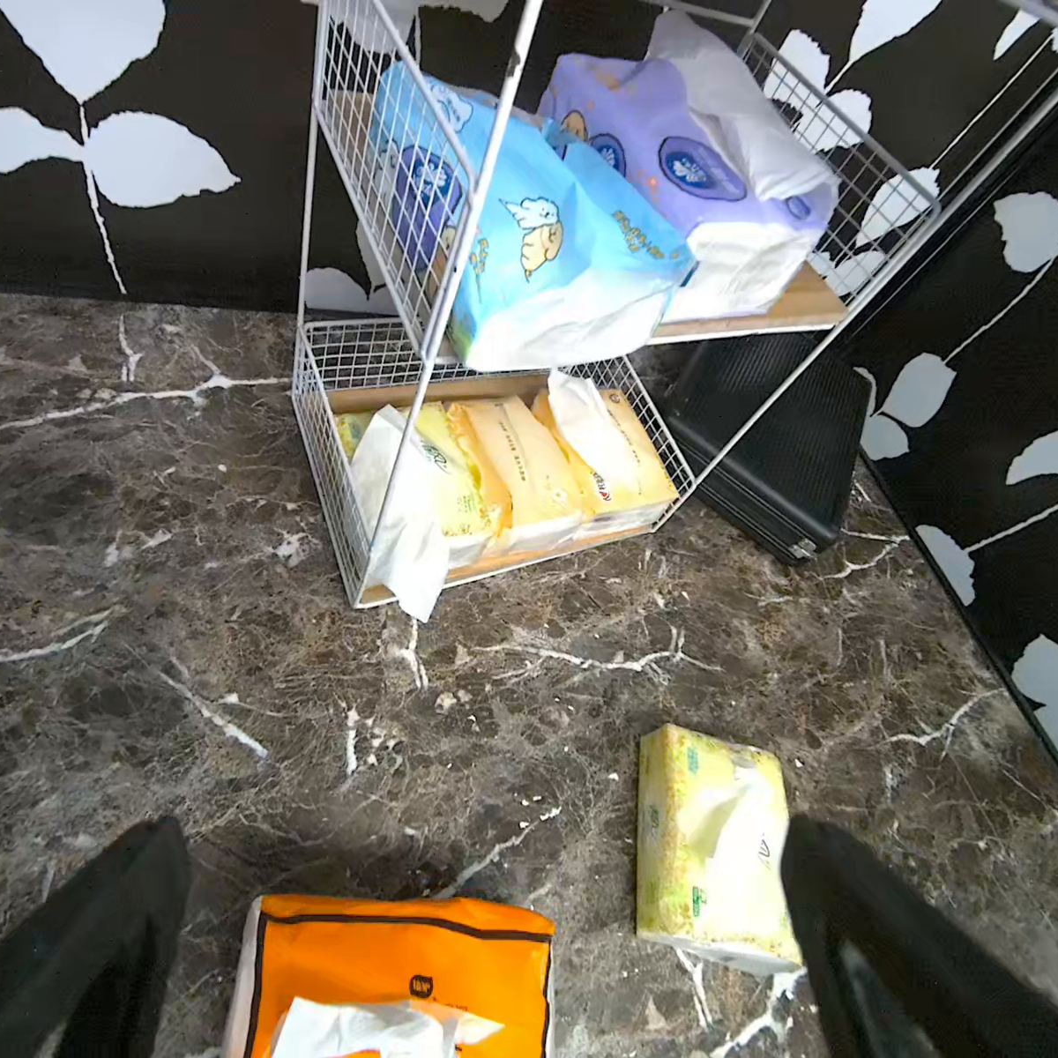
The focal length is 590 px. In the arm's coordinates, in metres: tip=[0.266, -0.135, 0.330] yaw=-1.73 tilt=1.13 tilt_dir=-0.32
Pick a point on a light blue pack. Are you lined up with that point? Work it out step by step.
Light blue pack: pixel (578, 258)
Going straight down, the gripper lands at: (332, 935)
Gap right in the image ≈ 0.040 m
Gap up in the image ≈ 0.199 m
Image right, in the arm's axes = (cos(yaw), sin(yaw)) = (cos(-1.73), sin(-1.73)) = (-0.159, -0.987)
Image up, in the arm's axes = (-sin(yaw), cos(yaw)) = (0.987, -0.159)
Move = gap right * image right + gap up * image up = 0.040 * (-0.159, -0.987) + 0.199 * (0.987, -0.159) = (0.190, -0.071) m
New position = tip + move = (0.266, -0.135) + (0.190, -0.071) = (0.456, -0.206) m
Length of the move = sqrt(0.190^2 + (-0.071)^2) = 0.203 m
Lined up (within 0.02 m)? 0.203 >= 0.02, so no
